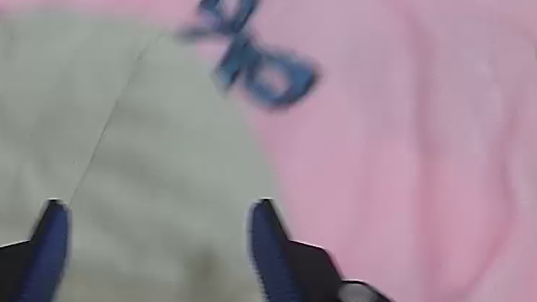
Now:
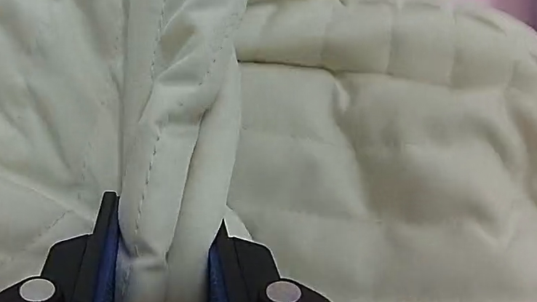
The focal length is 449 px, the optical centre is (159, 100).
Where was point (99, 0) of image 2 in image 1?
out of view
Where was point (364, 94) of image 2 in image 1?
out of view
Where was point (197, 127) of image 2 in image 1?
out of view
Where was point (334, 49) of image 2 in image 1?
out of view
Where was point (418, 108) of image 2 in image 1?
out of view
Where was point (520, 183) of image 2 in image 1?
out of view
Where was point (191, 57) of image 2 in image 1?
out of view
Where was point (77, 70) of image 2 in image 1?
out of view
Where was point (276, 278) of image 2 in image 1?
on the gripper
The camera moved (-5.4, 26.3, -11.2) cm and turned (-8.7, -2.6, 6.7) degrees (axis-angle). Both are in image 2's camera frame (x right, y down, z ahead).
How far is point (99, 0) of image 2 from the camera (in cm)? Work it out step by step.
Same point in image 1: out of view, so can't triangulate
Depth ≈ 13.7 cm
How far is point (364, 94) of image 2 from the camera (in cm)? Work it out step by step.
Same point in image 1: out of view, so can't triangulate
Depth ≈ 14.6 cm
